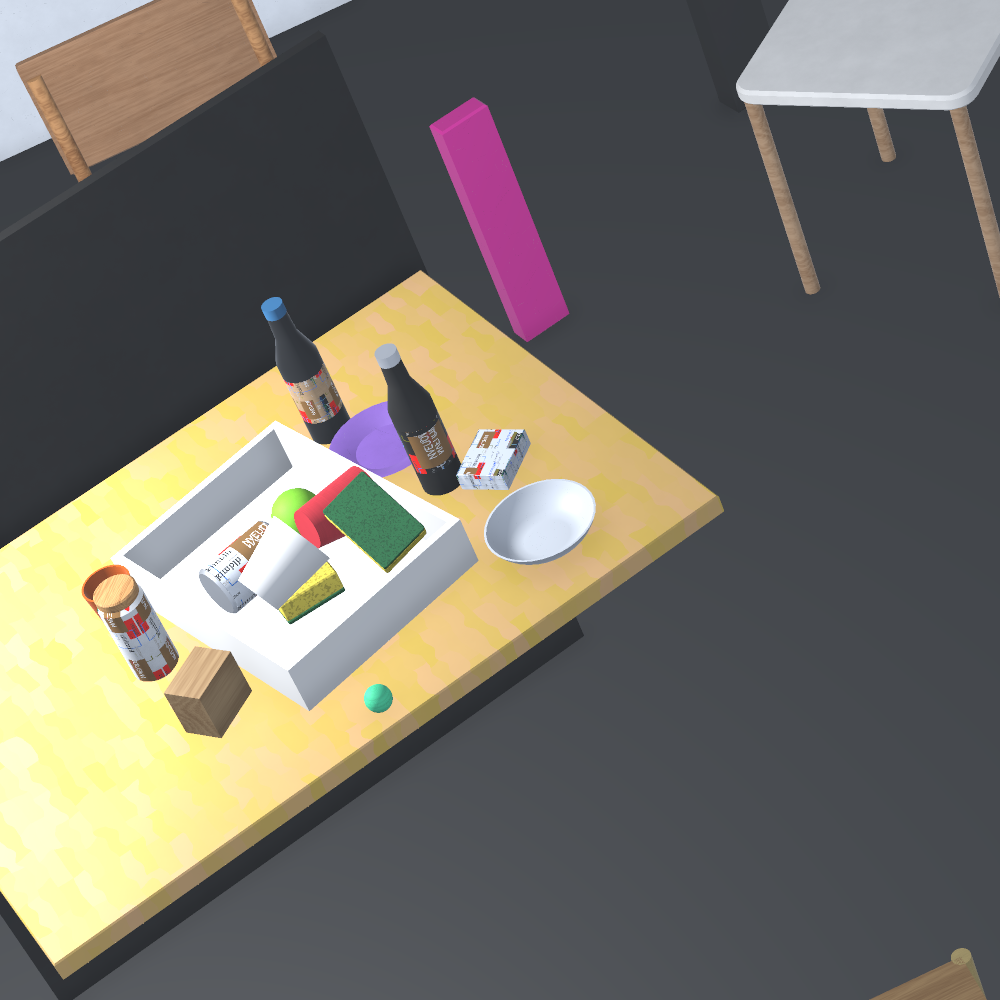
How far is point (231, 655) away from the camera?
11.742 ft

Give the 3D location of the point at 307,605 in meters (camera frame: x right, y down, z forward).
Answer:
(-0.249, 0.136, 3.684)

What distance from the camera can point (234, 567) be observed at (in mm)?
3701

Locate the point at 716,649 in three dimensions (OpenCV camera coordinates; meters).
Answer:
(0.347, 0.240, 4.573)

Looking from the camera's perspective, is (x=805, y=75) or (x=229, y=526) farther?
(x=805, y=75)

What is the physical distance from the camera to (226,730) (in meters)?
3.58

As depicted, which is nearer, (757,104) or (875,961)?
(875,961)

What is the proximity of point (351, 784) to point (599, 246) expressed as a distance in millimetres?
1370

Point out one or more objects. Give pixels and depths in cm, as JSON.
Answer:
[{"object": "block", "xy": [208, 692], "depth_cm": 354.5}, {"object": "ball", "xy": [378, 698], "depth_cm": 349.4}]

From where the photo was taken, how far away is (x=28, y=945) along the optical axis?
436.8cm

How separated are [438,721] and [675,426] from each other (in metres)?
0.75

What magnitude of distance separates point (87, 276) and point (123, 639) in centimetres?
55.5

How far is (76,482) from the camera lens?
159.05 inches

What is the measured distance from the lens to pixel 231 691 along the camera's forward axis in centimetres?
358.6

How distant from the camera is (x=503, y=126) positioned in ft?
19.29

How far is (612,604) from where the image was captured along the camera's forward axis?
4727 millimetres

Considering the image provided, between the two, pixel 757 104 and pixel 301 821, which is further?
pixel 757 104

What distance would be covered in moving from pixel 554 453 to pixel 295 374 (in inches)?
14.81
